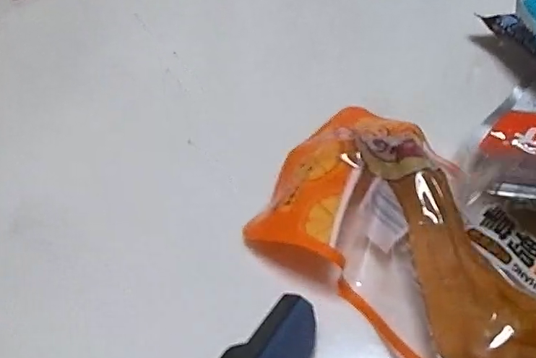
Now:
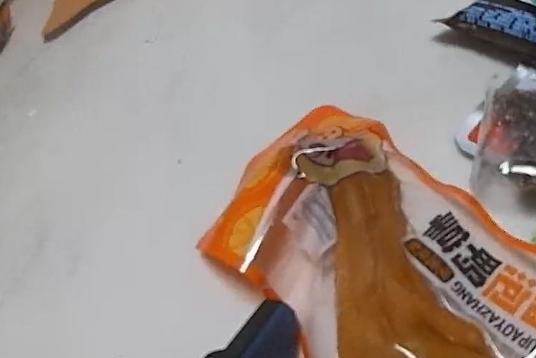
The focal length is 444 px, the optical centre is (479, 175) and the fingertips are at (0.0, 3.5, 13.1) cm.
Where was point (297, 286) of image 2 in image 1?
[361, 271]
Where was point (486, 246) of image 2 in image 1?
[529, 234]
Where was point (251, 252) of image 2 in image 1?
[332, 238]
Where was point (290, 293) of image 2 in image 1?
[356, 277]
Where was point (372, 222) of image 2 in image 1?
[444, 213]
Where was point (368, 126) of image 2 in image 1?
[407, 128]
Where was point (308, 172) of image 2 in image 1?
[372, 166]
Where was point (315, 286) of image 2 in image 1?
[377, 270]
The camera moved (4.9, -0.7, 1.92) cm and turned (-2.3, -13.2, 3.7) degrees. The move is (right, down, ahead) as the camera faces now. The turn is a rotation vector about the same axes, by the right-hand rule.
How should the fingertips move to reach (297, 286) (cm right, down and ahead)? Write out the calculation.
Same point in image 1: (361, 271)
Lens distortion: large, but it has little effect on this depth
With the camera's turn undone = (361, 271) rotated by (2.3, 13.2, -3.7) degrees = (472, 254)
Shift in x = 472 - 297 = 175 px
Pixels from centre = 472 - 479 = -7 px
Depth = (focal length * move right - pixels from centre * move ahead) / shift = (444 * 4.9 - (-7) * 1.92) / 175 = (2175.6 - (-13.44)) / 175 = 2189.04 / 175 = 12.5 cm
Right of the camera: about -5.6 cm
Down from the camera: about 3.4 cm
From the fingertips = (right, down, depth) - fingertips = (-5.6, 3.4, 12.5) - (0.0, 3.5, 13.1) = (-5.6, -0.1, -0.6) cm
If I closed now, would that point be between the fingertips? no
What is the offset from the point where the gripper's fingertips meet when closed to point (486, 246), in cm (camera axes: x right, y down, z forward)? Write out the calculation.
Same point in image 1: (529, 234)
Lens distortion: small
With the camera's turn undone = (529, 234) rotated by (2.3, 13.2, -3.7) degrees = (640, 212)
Shift in x = 640 - 486 = 154 px
Pixels from centre = 640 - 479 = 161 px
Depth = (focal length * move right - pixels from centre * move ahead) / shift = (444 * 4.9 - 161 * 1.92) / 154 = (2175.6 - 309.12) / 154 = 1866.48 / 154 = 12.1 cm
Right of the camera = (x - centre x) * depth / focal length = (486 - 479) * 12.1 / 444 = 0.2 cm
Down from the camera = (y - centre y) * depth / focal length = (246 - 175) * 12.1 / 444 = 1.9 cm
From the fingertips = (right, down, depth) - fingertips = (0.2, 1.9, 12.1) - (0.0, 3.5, 13.1) = (0.2, -1.6, -1.0) cm
If I closed now, would that point be between the fingertips? maybe
